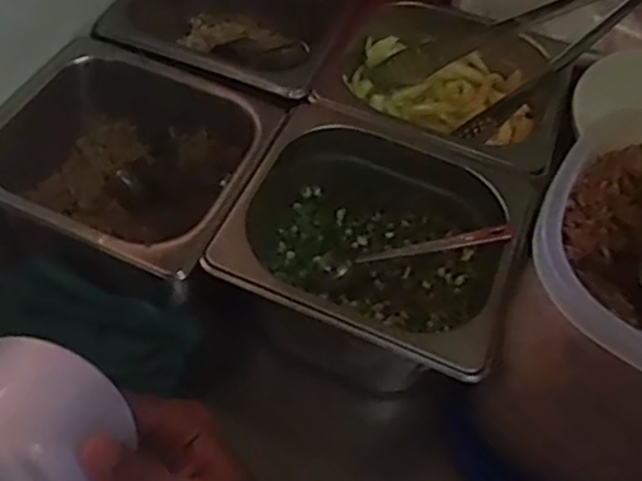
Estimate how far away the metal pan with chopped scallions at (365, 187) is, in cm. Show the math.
Opposite edges: (209, 242), (493, 338)
True size ≈ 19.7 cm
Size in the image = √((493 − 209)² + (338 − 242)²) = 300 px
Focal length ≈ 730 px
Distance from the camera = focal length × true size ÷ size in the image = 730 × 19.7 ÷ 300 = 47.9 cm
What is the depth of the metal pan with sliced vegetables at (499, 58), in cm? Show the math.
Opposite edges: (330, 60), (559, 126)
True size ≈ 18.7 cm
Size in the image = √((559 − 330)² + (126 − 60)²) = 238 px
Distance from the camera = focal length × true size ÷ size in the image = 730 × 18.7 ÷ 238 = 57.4 cm
